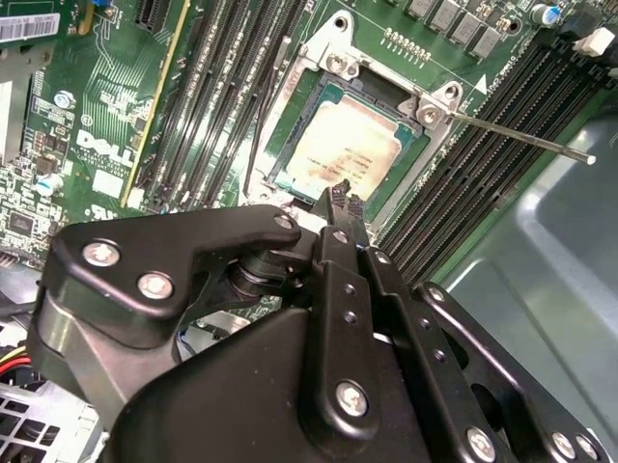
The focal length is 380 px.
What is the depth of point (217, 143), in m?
0.18
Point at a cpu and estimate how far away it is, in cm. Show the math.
Location: (352, 146)
Opposite edges: (304, 133), (383, 177)
Apparent span = √((383 - 304)² + (177 - 133)²) = 90 px
True span ≈ 4.2 cm
Distance from the camera = focal length · true span / apparent span = 380 · 4.2 / 90 = 17.7 cm
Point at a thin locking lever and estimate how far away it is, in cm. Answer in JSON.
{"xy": [521, 137], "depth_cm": 12.5}
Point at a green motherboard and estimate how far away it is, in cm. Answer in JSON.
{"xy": [107, 135], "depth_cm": 17.6}
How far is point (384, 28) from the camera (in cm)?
15.3
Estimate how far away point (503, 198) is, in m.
0.19
